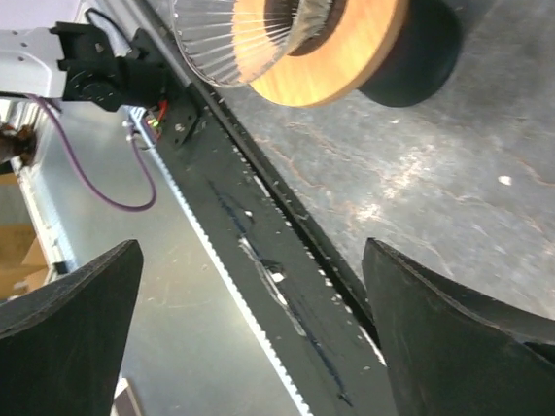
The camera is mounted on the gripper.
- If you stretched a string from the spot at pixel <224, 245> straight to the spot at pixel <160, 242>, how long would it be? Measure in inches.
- ~5.4 in
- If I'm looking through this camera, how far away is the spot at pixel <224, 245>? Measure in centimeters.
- Looks like 51.3 cm.
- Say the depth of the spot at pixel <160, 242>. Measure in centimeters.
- I'd estimate 60.3 cm.
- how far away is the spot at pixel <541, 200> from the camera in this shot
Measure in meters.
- Looks like 0.299 m.
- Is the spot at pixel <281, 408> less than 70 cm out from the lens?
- yes
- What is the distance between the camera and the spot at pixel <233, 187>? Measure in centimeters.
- That's 49.8 cm.
